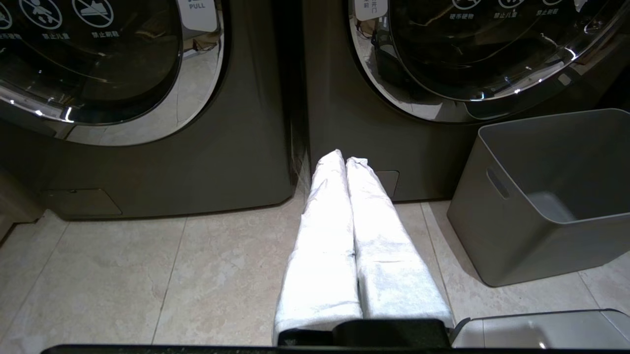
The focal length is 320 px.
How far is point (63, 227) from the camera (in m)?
0.936
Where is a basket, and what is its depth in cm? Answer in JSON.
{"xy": [516, 231], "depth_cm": 61.4}
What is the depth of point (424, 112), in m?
0.671
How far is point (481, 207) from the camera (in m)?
0.718
